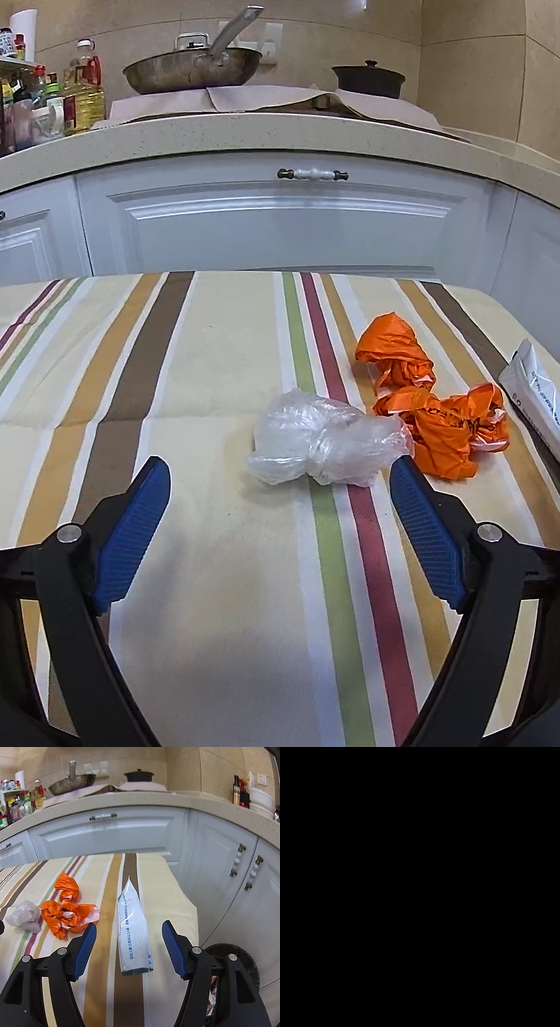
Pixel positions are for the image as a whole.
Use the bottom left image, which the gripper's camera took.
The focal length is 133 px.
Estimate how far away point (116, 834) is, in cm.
55.3
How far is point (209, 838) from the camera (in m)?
0.43
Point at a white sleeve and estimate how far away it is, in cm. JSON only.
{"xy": [133, 932], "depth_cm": 14.2}
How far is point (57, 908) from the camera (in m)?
0.15
